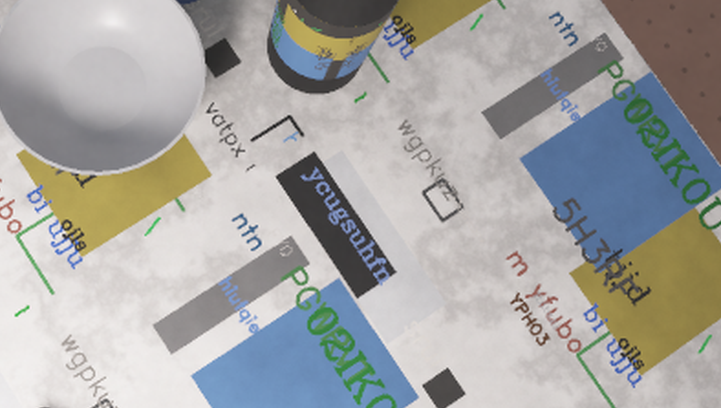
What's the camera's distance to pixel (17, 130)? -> 0.714 m
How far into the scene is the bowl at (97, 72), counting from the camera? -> 0.776 m
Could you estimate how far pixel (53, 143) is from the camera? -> 0.740 m
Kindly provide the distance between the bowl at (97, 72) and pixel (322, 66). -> 0.200 m
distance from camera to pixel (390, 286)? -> 0.795 m
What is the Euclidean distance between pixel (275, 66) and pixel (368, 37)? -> 0.127 m
